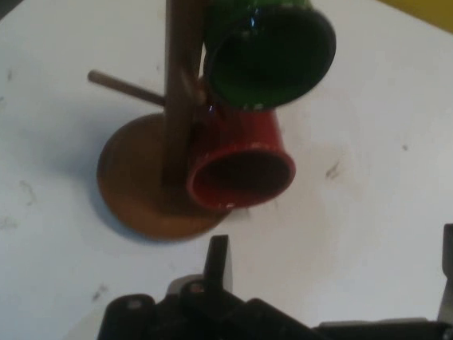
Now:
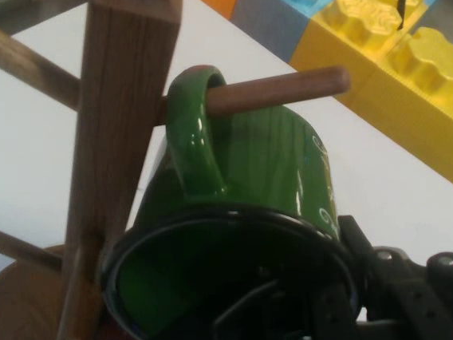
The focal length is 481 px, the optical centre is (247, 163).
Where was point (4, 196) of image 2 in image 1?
[87, 95]
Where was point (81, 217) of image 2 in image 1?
[176, 47]
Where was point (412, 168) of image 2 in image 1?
[392, 19]
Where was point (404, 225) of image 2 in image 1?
[391, 64]
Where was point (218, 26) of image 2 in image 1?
out of view
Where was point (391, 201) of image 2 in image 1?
[378, 48]
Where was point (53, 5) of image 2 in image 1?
out of view
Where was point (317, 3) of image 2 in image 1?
out of view
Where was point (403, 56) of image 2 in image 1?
out of view
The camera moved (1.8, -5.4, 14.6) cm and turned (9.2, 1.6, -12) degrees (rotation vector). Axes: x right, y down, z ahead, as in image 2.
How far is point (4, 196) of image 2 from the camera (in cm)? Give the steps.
Same point in image 1: (87, 95)
Lens distortion: small
Without the rotation = (87, 95) rotated by (-9.2, -1.6, 12) degrees = (84, 139)
Shift in x = 84 - 4 = 80 px
Pixels from centre = 84 - 247 = -163 px
Depth = (focal length × move right - pixels from centre × move ahead) / shift = (481 × 1.8 - (-163) × 14.6) / 80 = (865.8 - (-2379.8)) / 80 = 3245.6 / 80 = 40.6 cm
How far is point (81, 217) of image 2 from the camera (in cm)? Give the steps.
Same point in image 1: (176, 47)
Lens distortion: small
Without the rotation = (176, 47) rotated by (-9.2, -1.6, 12) degrees = (182, 112)
Shift in y = 112 - 217 = -105 px
Pixels from centre = 112 - 163 = -51 px
Depth = (focal length × move down - pixels from centre × move ahead) / shift = (481 × (-5.4) - (-51) × 14.6) / (-105) = (-2597.4 - (-744.6)) / (-105) = -1852.8 / (-105) = 17.6 cm
